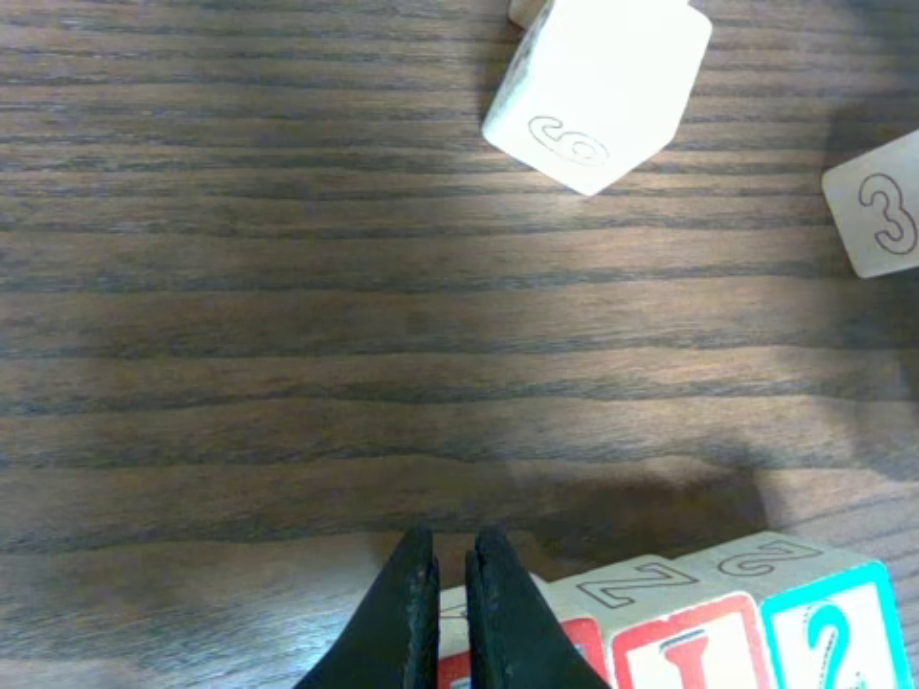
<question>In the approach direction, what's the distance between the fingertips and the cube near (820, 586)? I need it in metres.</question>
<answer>0.011</answer>
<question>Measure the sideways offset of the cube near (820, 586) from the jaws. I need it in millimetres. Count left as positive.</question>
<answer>-69</answer>
